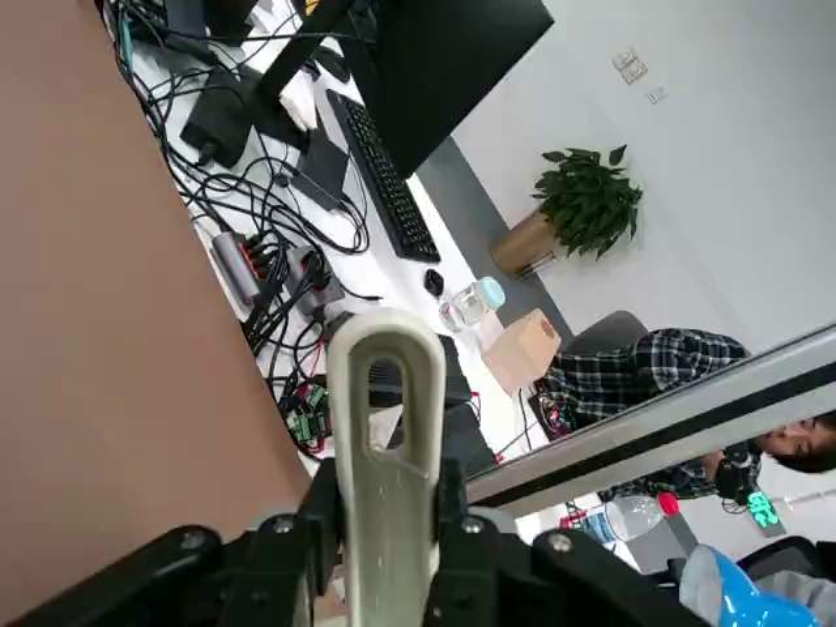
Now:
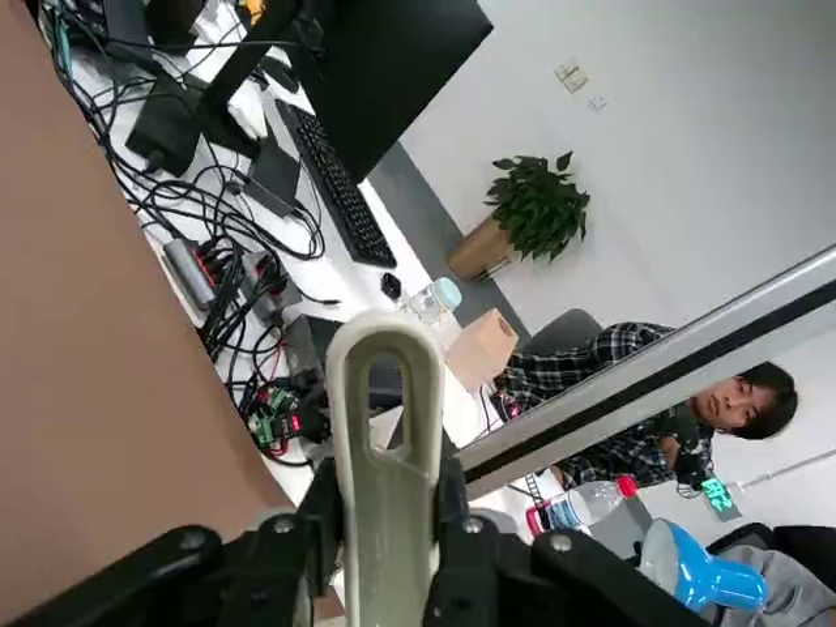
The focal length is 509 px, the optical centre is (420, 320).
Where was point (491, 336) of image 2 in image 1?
[533, 337]
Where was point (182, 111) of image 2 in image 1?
[235, 103]
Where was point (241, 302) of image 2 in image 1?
[284, 297]
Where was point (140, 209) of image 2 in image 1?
[191, 202]
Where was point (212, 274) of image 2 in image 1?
[257, 268]
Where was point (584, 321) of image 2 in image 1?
[629, 323]
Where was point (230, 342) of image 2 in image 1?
[273, 337]
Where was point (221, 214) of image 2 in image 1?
[268, 207]
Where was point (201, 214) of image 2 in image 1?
[250, 208]
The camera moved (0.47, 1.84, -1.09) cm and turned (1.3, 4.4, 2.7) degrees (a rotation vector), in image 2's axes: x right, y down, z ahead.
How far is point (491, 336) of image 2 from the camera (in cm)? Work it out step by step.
In image 1: (533, 337)
Lens distortion: small
Corrected for the turn = (533, 337) rotated by (-1.3, -4.4, -2.7) degrees = (494, 344)
Shift in y = 344 − 336 = 8 px, too small to triangulate
Depth ≈ 106.5 cm
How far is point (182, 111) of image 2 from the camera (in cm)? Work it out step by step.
In image 1: (235, 103)
Lens distortion: small
Corrected for the turn = (235, 103) rotated by (-1.3, -4.4, -2.7) degrees = (181, 120)
Shift in y = 120 − 111 = 9 px, too small to triangulate
Depth ≈ 78.9 cm
